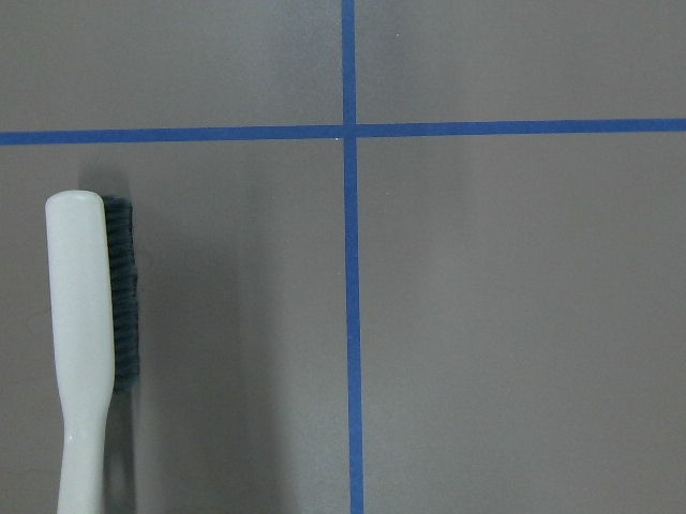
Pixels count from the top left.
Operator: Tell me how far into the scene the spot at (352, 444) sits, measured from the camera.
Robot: 38 centimeters
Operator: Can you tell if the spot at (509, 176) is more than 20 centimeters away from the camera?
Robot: Yes
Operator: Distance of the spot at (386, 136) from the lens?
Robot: 38 centimeters
